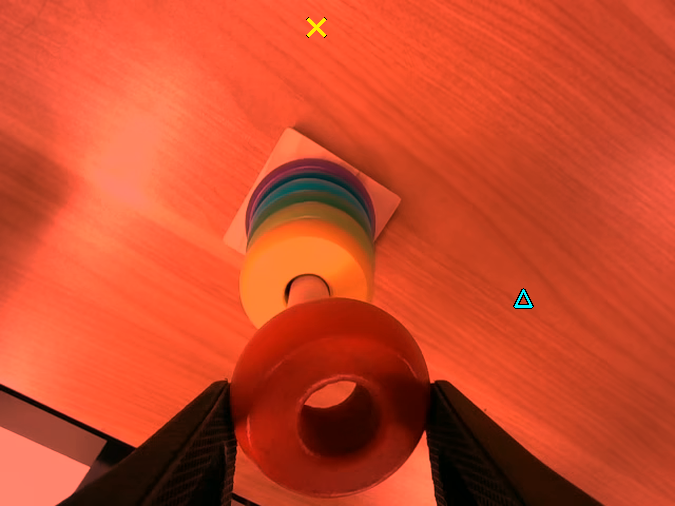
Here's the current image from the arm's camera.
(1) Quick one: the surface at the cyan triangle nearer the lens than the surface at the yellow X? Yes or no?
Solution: No
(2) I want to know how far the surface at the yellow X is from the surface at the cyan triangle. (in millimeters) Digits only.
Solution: 237
